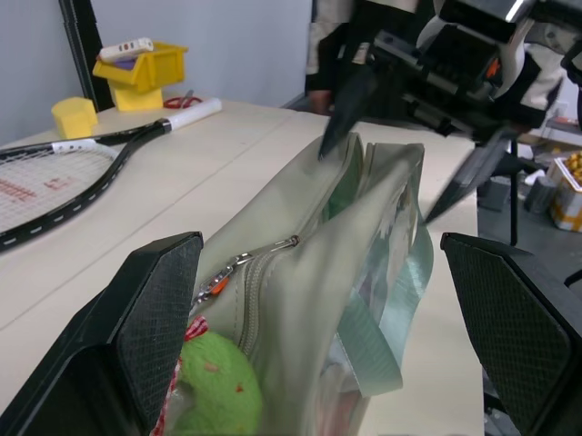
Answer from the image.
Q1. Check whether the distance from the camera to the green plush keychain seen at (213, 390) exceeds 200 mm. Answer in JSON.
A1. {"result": false}

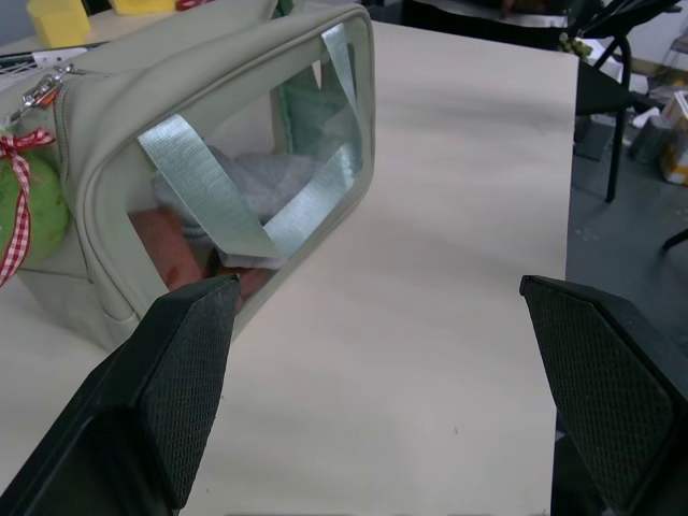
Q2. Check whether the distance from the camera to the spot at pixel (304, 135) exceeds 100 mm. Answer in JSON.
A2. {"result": true}

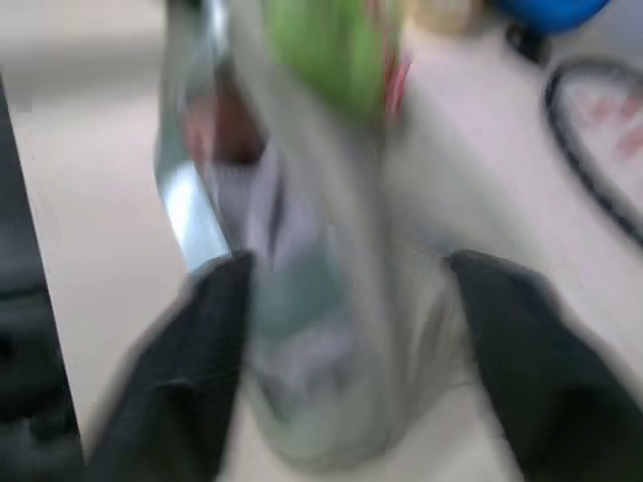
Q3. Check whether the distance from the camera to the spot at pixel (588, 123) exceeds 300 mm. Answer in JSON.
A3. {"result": true}

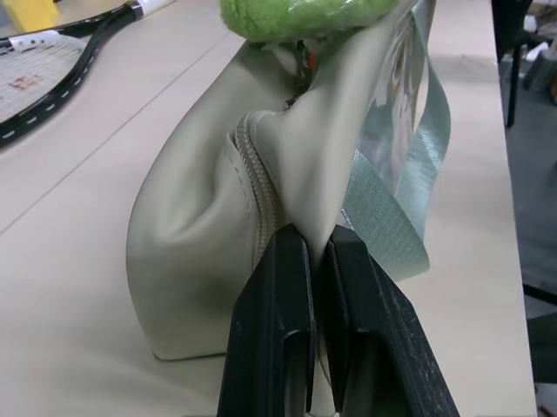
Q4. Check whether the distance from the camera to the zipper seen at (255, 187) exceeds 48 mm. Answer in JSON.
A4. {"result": true}

